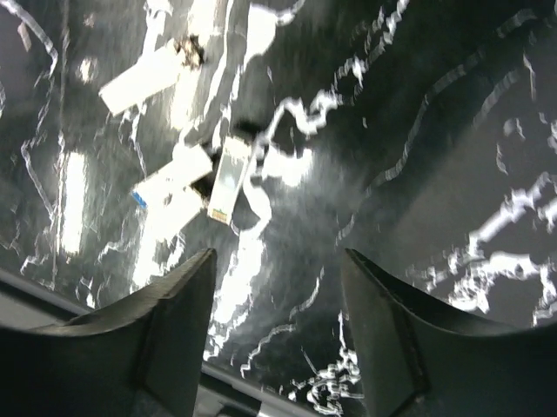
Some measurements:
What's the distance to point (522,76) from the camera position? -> Close to 14 centimetres.
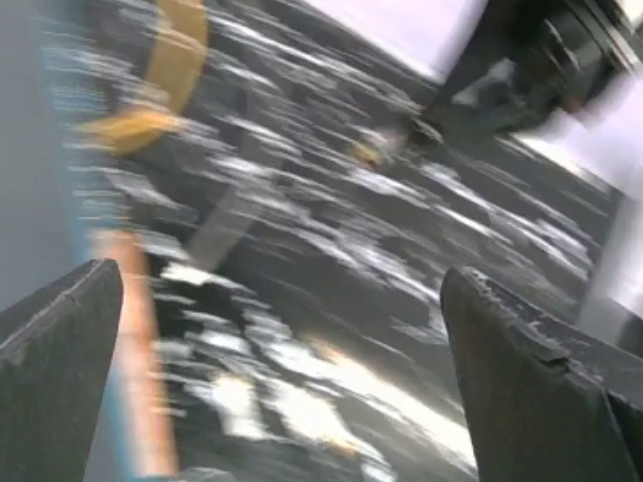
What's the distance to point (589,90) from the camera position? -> Close to 32 centimetres.
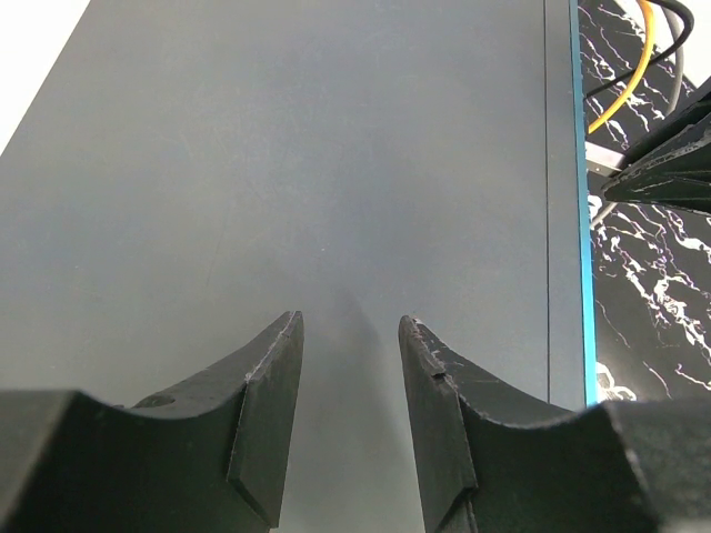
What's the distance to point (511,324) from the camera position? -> Close to 19 centimetres.
